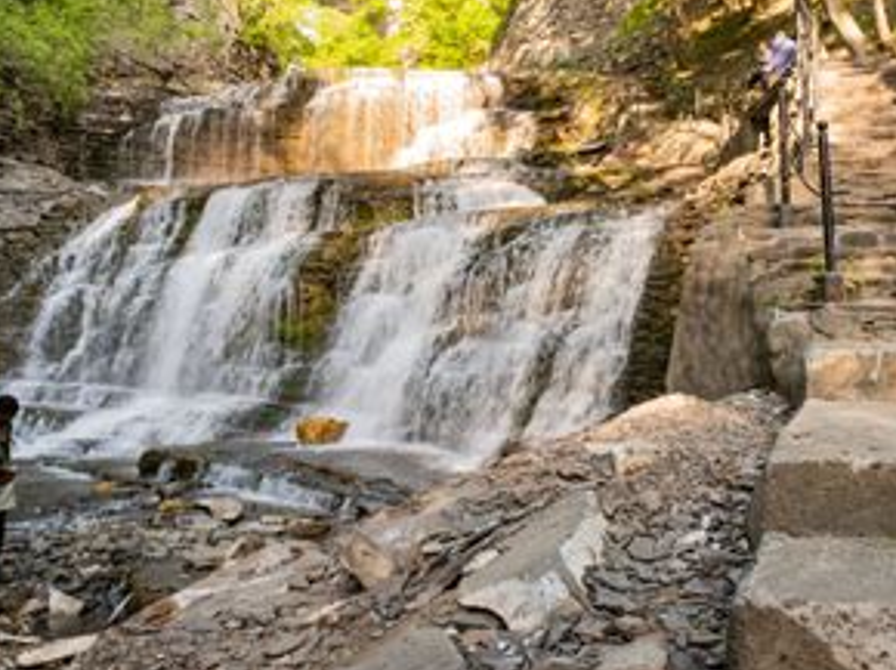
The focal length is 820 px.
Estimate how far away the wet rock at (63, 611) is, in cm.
550.4
